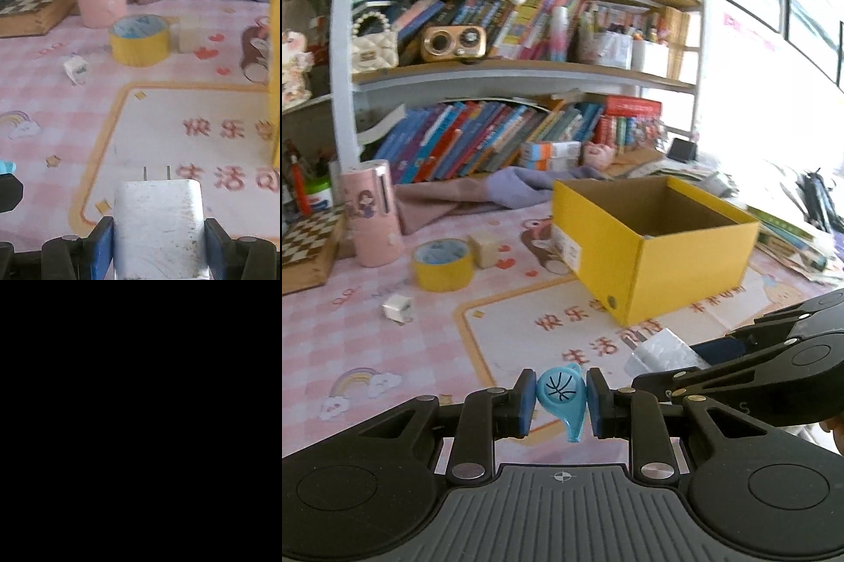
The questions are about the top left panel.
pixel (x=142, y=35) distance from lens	17.1 inches
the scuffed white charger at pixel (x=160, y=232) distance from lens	5.0 inches
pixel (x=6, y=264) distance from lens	3.0 inches
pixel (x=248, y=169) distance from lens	11.2 inches
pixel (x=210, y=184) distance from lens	11.0 inches
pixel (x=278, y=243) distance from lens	9.0 inches
